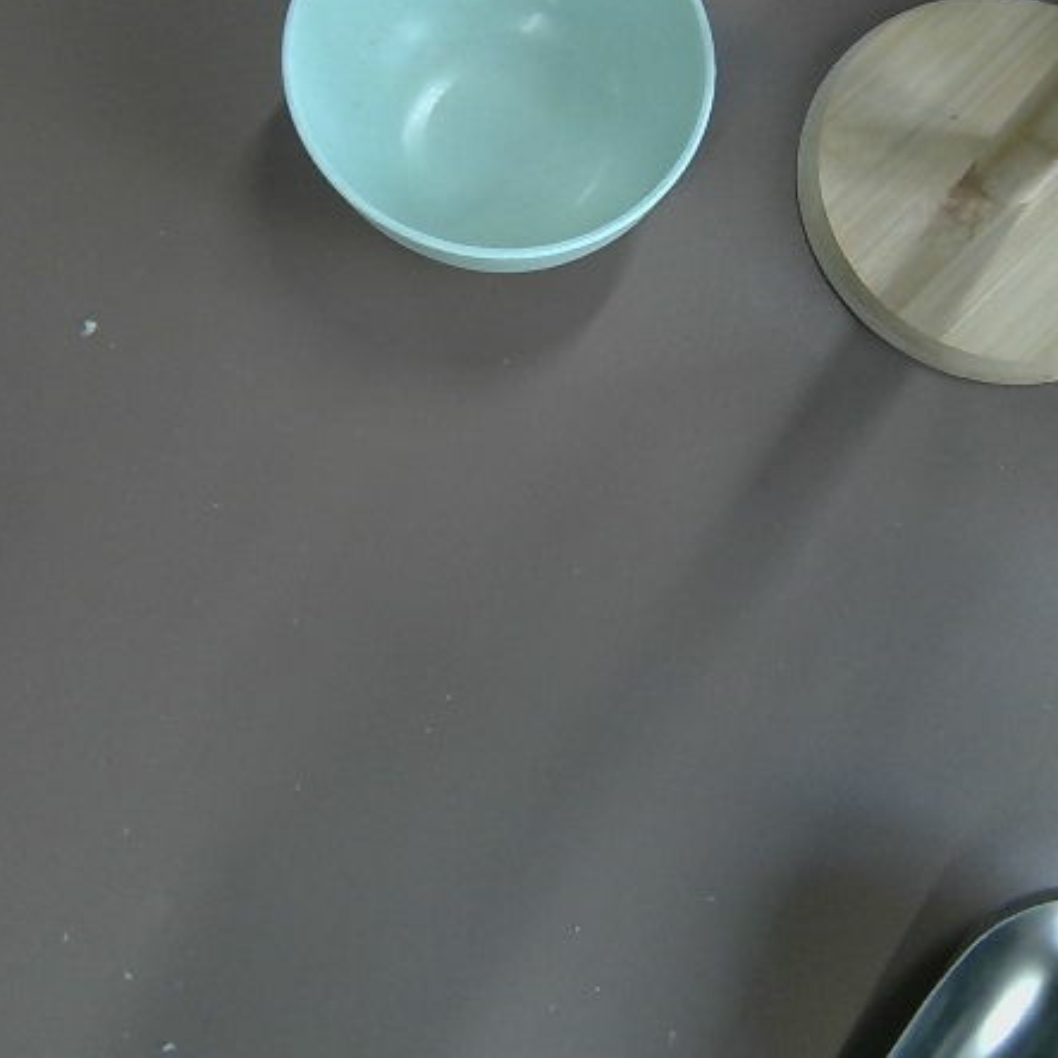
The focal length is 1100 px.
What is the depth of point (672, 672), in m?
0.364
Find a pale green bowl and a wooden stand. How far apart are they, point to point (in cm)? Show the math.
Pale green bowl: at (500, 72), depth ≈ 39.3 cm
Wooden stand: at (999, 163), depth ≈ 38.0 cm
Difference in the image plane ≈ 17.7 cm
Depth difference = 39.3 − 38.0 = 1.3 cm
Total distance = √(difference in the image plane² + depth difference²) = √(17.7² + 1.3²) = 17.7 cm
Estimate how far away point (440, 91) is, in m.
0.390
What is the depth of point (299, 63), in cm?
34.2
